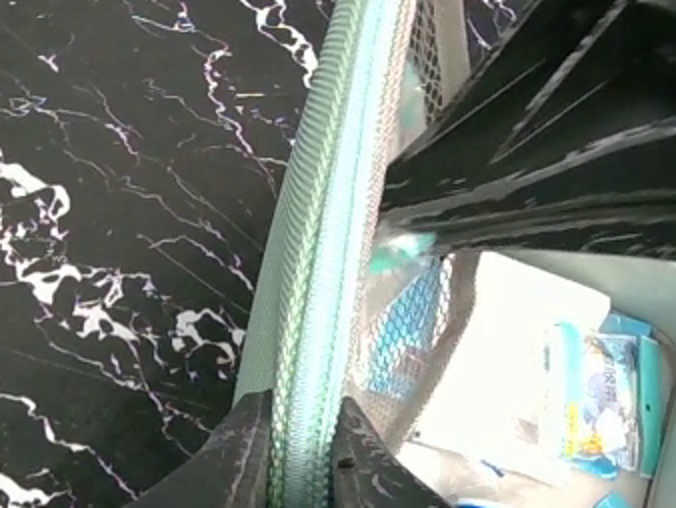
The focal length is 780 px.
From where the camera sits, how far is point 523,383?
40.2cm

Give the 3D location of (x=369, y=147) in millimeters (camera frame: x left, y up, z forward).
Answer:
(-5, 18, 134)

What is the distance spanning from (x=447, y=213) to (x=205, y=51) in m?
0.37

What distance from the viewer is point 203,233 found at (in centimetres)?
46.2

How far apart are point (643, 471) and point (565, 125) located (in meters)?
0.30

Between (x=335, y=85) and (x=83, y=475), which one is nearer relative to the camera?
(x=335, y=85)

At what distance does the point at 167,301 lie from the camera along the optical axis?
442 mm

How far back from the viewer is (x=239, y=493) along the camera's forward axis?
0.09m

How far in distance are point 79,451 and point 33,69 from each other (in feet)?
0.80

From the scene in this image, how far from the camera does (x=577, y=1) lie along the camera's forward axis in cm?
19.3

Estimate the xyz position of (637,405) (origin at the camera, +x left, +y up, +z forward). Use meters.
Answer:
(-0.159, -0.081, 0.416)

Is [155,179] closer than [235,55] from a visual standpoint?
Yes

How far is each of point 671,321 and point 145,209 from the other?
1.005 ft

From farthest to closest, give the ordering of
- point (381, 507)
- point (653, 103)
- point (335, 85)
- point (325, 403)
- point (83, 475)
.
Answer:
point (83, 475)
point (653, 103)
point (335, 85)
point (325, 403)
point (381, 507)

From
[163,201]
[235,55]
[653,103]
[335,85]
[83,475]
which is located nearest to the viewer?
[335,85]

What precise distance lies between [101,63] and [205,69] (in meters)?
0.07

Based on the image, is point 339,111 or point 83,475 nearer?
point 339,111

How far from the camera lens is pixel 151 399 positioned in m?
0.42

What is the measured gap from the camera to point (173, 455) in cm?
40.8

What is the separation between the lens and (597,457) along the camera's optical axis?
402 millimetres

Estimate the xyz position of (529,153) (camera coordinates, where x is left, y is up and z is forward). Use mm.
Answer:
(-43, 22, 180)

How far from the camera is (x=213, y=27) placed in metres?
0.52

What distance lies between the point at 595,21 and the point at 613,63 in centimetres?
1.5
